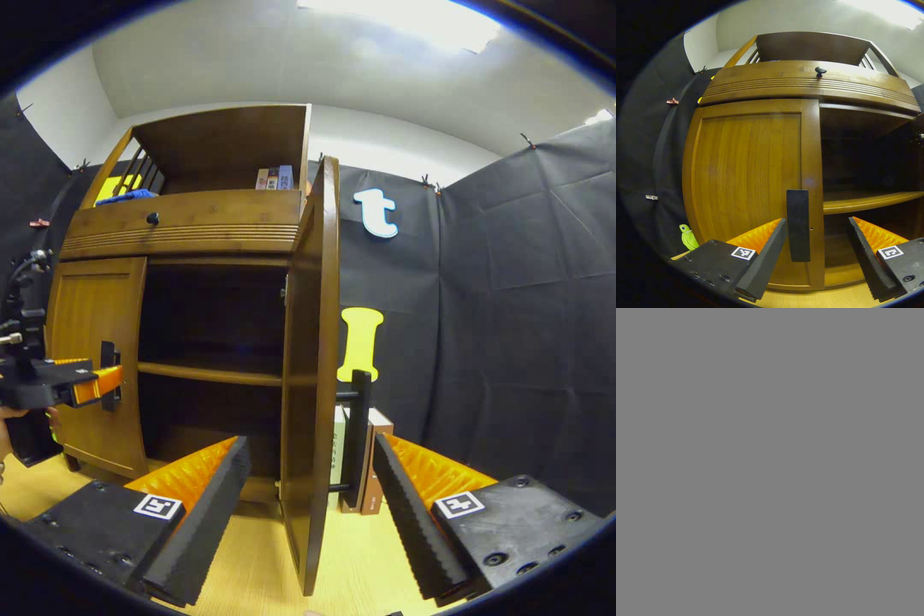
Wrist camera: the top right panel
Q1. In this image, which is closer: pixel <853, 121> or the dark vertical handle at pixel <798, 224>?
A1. the dark vertical handle at pixel <798, 224>

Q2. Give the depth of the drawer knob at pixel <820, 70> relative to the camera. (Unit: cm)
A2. 22.2 cm

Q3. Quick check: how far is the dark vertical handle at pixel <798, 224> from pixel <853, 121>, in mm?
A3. 293 mm

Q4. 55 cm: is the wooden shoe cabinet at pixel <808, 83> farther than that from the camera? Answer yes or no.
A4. no

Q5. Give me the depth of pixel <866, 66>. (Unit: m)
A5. 0.456 m

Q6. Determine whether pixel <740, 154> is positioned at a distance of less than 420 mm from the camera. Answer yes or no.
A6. yes

